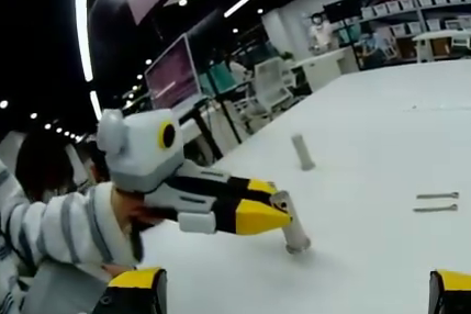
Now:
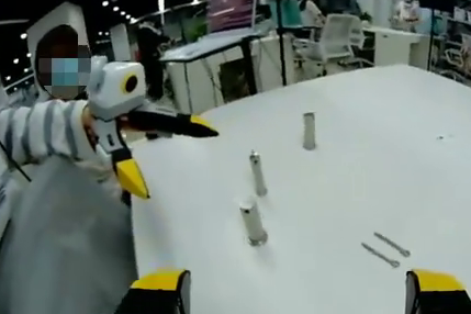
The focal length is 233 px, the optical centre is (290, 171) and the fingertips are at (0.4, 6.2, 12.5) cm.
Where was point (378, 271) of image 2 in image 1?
[437, 223]
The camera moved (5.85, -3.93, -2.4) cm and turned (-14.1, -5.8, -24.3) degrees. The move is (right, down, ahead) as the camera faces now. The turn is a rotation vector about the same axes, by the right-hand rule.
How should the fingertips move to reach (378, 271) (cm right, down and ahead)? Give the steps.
Match in image 1: (437, 223)
Lens distortion: too large to triangulate
Depth by eye: about 22.5 cm
Right of the camera: about 9.5 cm
Down from the camera: about 10.9 cm
Offset = (right, down, depth) - fingertips = (9.5, 10.9, 22.5) - (0.4, 6.2, 12.5) = (9.1, 4.7, 10.0) cm
Would the fingertips close on that exact spot? no
